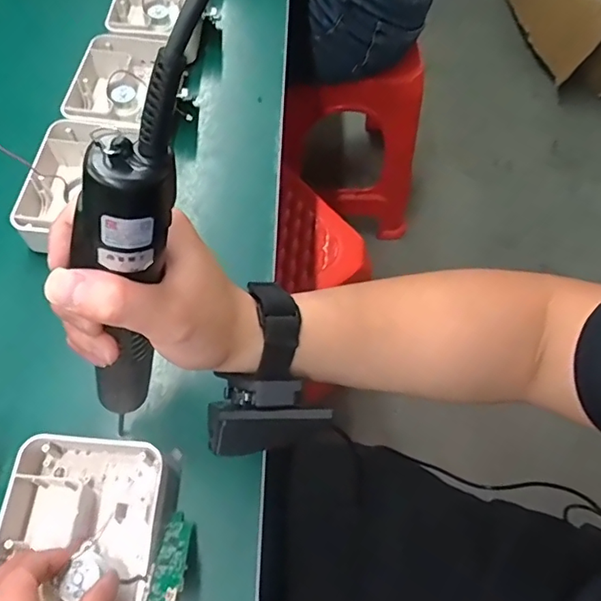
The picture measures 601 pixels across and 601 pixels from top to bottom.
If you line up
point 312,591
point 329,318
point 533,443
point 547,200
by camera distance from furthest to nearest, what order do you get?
point 547,200 → point 533,443 → point 312,591 → point 329,318

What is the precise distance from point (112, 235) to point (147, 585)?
0.750 feet

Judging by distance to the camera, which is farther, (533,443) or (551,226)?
(551,226)

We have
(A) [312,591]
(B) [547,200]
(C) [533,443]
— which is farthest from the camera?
(B) [547,200]

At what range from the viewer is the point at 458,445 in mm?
568

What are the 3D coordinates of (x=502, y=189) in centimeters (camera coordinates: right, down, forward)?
(54.1, -30.3, 144.0)

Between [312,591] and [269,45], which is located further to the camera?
[269,45]

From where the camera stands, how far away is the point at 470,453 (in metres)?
0.564

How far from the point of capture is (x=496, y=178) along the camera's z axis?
1437 mm

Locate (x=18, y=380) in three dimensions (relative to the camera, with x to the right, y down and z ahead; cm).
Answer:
(-22.9, 6.5, 40.9)

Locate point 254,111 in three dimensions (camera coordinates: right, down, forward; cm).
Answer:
(-5.0, -20.7, 55.1)

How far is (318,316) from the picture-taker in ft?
1.044

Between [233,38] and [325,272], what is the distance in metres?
0.334

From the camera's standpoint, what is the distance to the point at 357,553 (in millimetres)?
480

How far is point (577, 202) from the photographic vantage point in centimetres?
142.7

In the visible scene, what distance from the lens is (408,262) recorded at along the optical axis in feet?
4.742

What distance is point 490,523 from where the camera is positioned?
46.9cm

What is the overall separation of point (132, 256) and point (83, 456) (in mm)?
225

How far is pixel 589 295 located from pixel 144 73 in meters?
0.472

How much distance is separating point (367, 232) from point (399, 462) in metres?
0.967

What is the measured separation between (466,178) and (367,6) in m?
0.725

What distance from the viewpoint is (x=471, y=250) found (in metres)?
1.458
